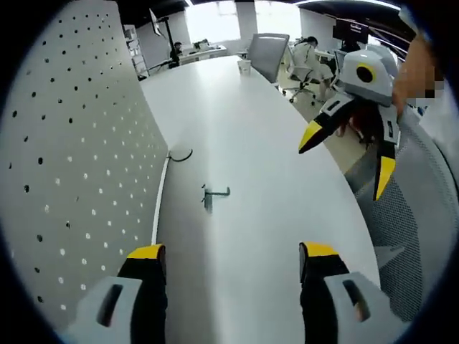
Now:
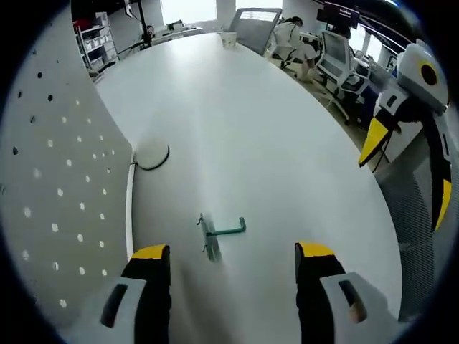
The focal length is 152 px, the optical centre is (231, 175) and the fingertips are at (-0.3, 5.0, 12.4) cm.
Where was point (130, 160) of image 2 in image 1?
[166, 155]
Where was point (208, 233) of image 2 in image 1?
[207, 192]
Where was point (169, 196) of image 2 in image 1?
[189, 176]
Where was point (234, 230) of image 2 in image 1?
[222, 193]
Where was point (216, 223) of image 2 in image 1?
[213, 189]
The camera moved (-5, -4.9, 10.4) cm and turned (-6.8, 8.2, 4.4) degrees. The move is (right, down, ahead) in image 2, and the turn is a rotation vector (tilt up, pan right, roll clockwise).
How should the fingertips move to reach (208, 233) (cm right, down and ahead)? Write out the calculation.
Same point in image 1: (207, 192)
Lens distortion: small
Without the rotation = (207, 192) rotated by (6.8, -8.2, -4.4) degrees = (185, 177)
Disparity in y = 177 - 233 = -56 px
Pixels from centre = 177 - 175 = 2 px
Depth = (focal length * move down - pixels from centre * move ahead) / disparity = (152 * (-4.9) - 2 * 10.4) / (-56) = (-744.8 - 20.8) / (-56) = -765.6 / (-56) = 13.7 cm
Right of the camera ≈ -2.2 cm
Down from the camera ≈ 5.6 cm
Offset = (right, down, depth) - fingertips = (-2.2, 5.6, 13.7) - (-0.3, 5.0, 12.4) = (-1.9, 0.6, 1.3) cm
Would closing now pinch that exact spot? maybe
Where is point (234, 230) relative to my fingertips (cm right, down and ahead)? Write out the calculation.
Same point in image 1: (222, 193)
Lens distortion: small
Without the rotation = (222, 193) rotated by (6.8, -8.2, -4.4) degrees = (201, 177)
Disparity in y = 177 - 230 = -53 px
Pixels from centre = 177 - 175 = 2 px
Depth = (focal length * move down - pixels from centre * move ahead) / disparity = (152 * (-4.9) - 2 * 10.4) / (-53) = (-744.8 - 20.8) / (-53) = -765.6 / (-53) = 14.4 cm
Right of the camera ≈ 0.3 cm
Down from the camera ≈ 5.5 cm
Offset = (right, down, depth) - fingertips = (0.3, 5.5, 14.4) - (-0.3, 5.0, 12.4) = (0.6, 0.5, 2.0) cm
Would closing now pinch that exact spot? no
